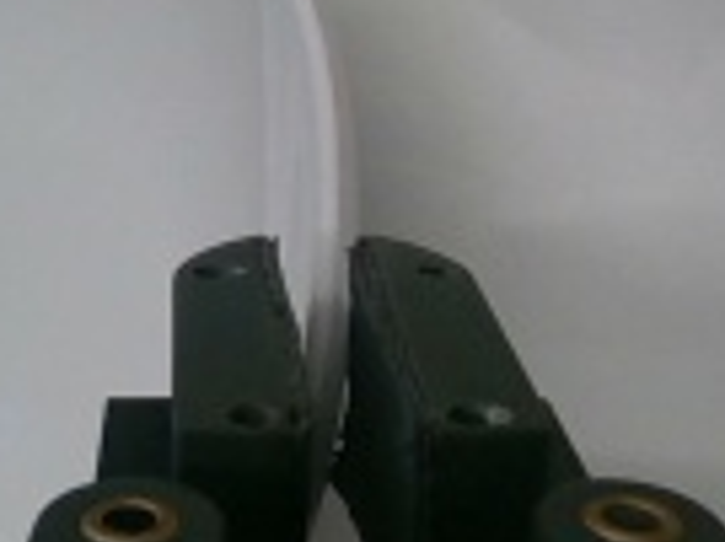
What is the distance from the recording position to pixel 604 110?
0.423ft

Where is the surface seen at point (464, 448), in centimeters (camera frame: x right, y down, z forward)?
(0.6, 1.1, 7.2)

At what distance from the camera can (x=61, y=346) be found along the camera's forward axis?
0.179m

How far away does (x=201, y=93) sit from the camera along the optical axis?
165 mm

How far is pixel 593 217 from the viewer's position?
0.120 meters

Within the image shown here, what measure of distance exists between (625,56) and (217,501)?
0.081 metres

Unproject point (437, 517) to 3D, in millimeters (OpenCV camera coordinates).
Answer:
(4, 15, 73)

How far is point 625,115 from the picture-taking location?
12.6 cm

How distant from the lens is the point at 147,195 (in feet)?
0.561

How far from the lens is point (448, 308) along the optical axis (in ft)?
0.290

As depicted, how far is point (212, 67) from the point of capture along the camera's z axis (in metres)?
0.164

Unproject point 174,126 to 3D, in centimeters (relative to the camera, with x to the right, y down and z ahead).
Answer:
(-2.8, -2.1, 16.8)

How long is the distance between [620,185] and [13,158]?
4.34 inches

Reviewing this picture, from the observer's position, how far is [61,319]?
0.590ft
